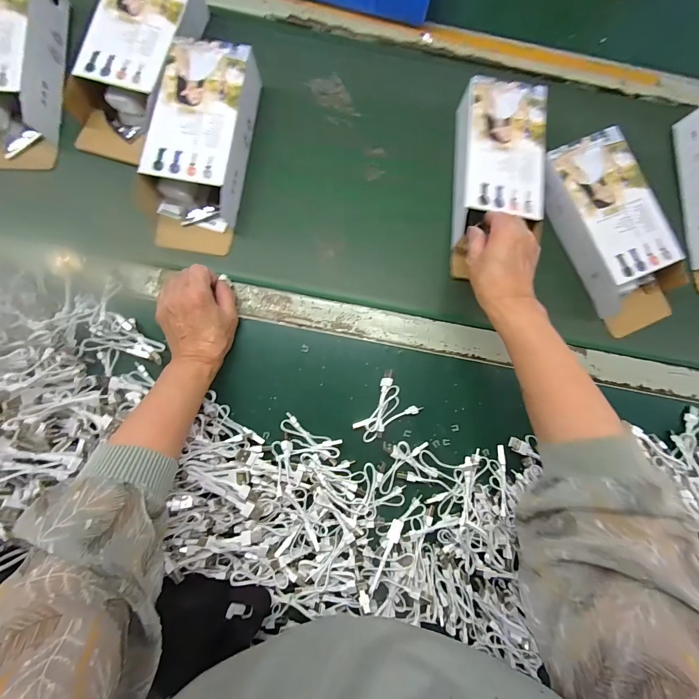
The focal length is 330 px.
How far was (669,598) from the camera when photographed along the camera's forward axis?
0.663 feet

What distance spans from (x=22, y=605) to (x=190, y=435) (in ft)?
0.608

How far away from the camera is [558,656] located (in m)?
0.228

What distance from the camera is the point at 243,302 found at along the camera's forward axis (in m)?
0.416

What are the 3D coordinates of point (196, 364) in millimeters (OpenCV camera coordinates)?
(-163, 16, 348)

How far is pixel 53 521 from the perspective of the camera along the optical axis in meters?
0.209

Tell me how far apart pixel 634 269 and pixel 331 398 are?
401mm

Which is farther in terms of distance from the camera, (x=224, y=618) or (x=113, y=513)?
(x=224, y=618)

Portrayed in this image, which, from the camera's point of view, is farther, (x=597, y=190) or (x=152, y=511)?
(x=597, y=190)

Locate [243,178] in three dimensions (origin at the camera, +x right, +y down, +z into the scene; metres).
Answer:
(-0.139, -0.224, 0.430)

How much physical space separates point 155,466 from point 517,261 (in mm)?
380

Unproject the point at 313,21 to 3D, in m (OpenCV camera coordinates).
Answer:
(-0.052, -0.478, 0.479)

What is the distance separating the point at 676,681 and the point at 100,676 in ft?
0.978

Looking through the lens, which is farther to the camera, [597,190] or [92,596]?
[597,190]

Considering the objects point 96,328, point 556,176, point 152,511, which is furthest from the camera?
point 556,176

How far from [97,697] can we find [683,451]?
58.9 cm

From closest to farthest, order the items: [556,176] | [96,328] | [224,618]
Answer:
[224,618] → [96,328] → [556,176]

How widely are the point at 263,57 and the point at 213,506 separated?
1.869 ft

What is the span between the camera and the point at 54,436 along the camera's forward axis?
12.62 inches

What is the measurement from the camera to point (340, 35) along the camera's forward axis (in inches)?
18.83

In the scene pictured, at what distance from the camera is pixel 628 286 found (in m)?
0.417

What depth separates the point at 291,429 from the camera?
388 mm

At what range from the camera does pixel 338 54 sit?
1.562 feet
